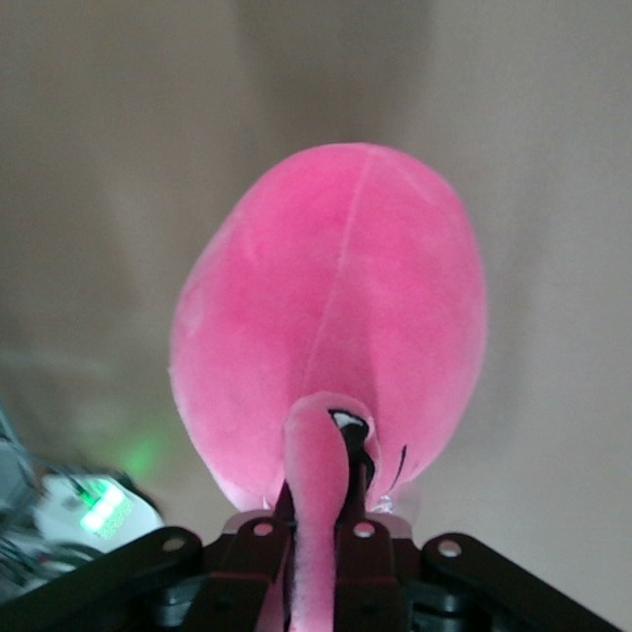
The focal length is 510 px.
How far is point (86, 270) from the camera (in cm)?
63.7
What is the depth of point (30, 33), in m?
0.49
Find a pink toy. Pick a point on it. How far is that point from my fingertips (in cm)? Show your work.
Where the fingertips would meet: pixel (326, 514), depth ≈ 16.4 cm
Pink toy: pixel (335, 295), depth ≈ 17.8 cm
Forward = object depth - fingertip depth = 17.8 - 16.4 = 1.4 cm
Right of the fingertips ≈ 0.2 cm
Down from the fingertips ≈ -7.1 cm
Total distance = sqrt(forward^2 + right^2 + down^2) = sqrt(1.4^2 + 0.2^2 + (-7.1)^2) = 7.2 cm
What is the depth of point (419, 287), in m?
0.19
